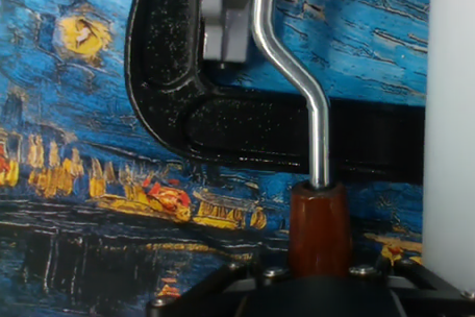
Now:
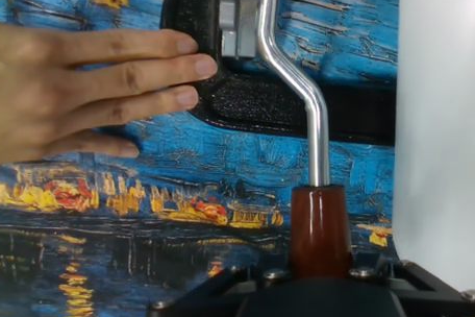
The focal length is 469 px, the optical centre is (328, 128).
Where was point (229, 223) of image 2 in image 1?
[193, 218]
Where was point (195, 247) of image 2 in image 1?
[142, 253]
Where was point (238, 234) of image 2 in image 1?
[203, 236]
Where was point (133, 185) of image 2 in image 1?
[69, 155]
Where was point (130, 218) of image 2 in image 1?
[58, 203]
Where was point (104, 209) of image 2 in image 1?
[24, 187]
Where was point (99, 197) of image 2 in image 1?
[20, 170]
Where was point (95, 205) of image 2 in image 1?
[12, 182]
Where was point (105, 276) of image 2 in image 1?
[8, 293]
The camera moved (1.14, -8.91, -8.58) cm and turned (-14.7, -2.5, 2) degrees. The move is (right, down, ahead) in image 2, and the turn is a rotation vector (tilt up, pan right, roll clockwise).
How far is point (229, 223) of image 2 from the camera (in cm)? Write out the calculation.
In image 1: (193, 218)
Lens distortion: small
With the camera's turn undone = (193, 218) rotated by (14.7, 2.5, -2) degrees = (218, 100)
Disparity in y = 100 - 223 = -123 px
Pixels from centre = 100 - 128 = -28 px
Depth = (focal length * move down - pixels from centre * move ahead) / disparity = (469 * (-8.91) - (-28) * (-8.58)) / (-123) = (-4178.79 - 240.24) / (-123) = -4419.03 / (-123) = 35.9 cm
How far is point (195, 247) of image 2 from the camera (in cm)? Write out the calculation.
In image 1: (142, 253)
Lens distortion: small
With the camera's turn undone = (142, 253) rotated by (14.7, 2.5, -2) degrees = (174, 135)
Disparity in y = 135 - 247 = -112 px
Pixels from centre = 135 - 128 = 7 px
Depth = (focal length * move down - pixels from centre * move ahead) / disparity = (469 * (-8.91) - 7 * (-8.58)) / (-112) = (-4178.79 - (-60.06)) / (-112) = -4118.73 / (-112) = 36.8 cm
